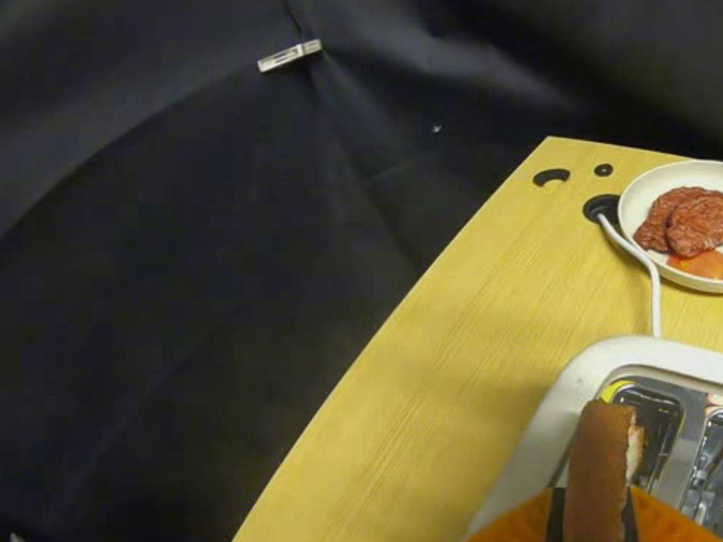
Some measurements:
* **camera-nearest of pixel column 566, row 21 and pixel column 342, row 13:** Pixel column 566, row 21.
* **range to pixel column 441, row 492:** 312 mm.
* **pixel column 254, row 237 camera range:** 745 mm.
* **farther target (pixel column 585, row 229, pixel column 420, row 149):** Pixel column 420, row 149.
